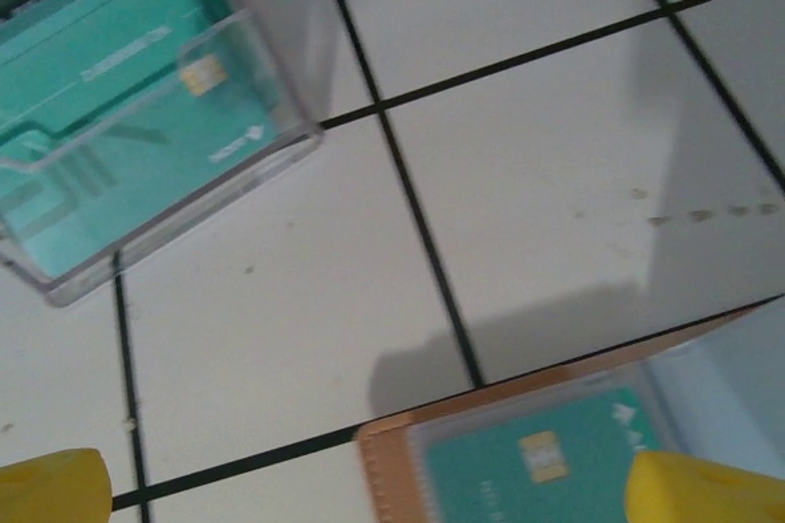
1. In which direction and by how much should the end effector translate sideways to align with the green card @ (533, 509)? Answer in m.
0.040 m right.
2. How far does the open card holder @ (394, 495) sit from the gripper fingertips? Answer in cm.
4.6 cm.
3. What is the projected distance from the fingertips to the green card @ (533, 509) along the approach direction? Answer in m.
0.019 m.
